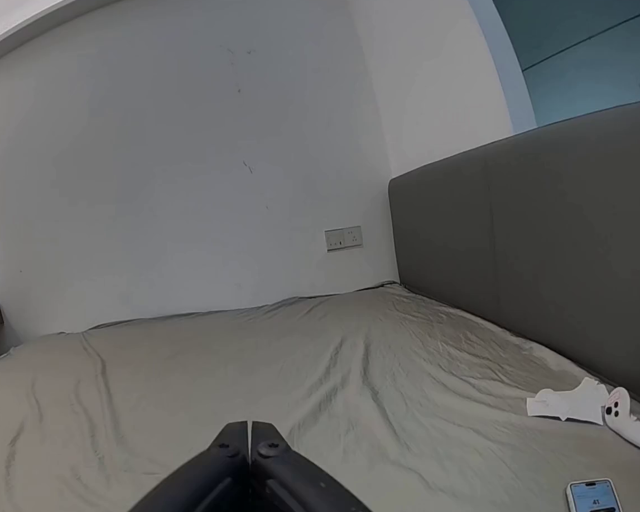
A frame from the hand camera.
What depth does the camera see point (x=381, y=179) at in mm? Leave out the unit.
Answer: 1543
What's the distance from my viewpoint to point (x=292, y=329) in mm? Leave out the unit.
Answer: 1061
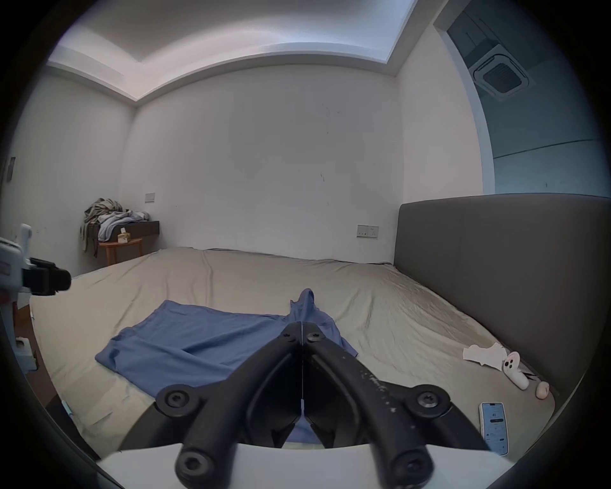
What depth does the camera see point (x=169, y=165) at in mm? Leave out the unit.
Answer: 1379
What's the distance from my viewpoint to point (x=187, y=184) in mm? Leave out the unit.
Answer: 1408
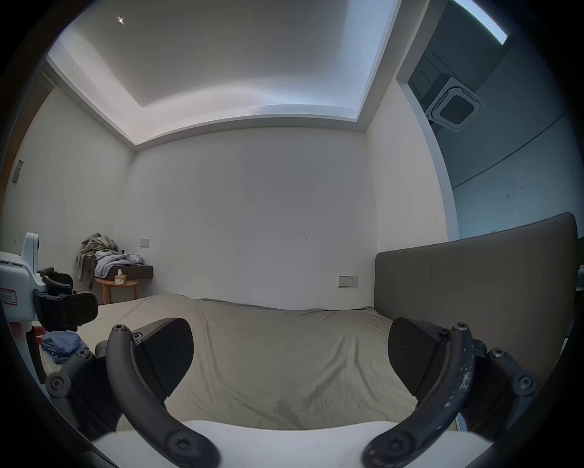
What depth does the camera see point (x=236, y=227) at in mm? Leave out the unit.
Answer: 1537
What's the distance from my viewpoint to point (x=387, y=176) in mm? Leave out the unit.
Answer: 1281
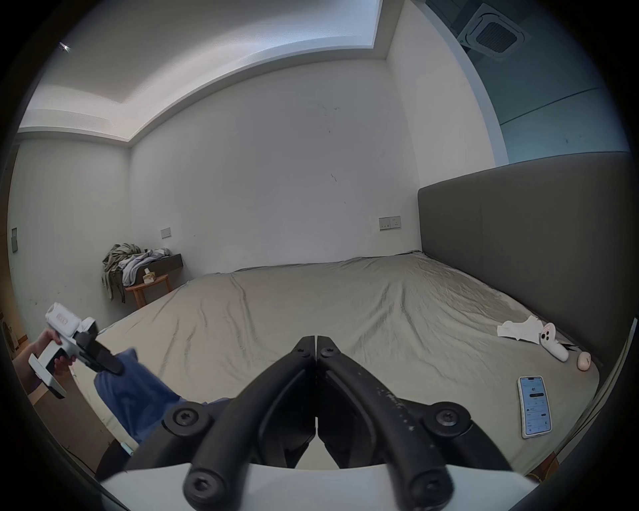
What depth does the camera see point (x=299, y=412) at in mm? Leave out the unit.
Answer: 69
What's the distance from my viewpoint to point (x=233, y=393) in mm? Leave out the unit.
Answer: 339
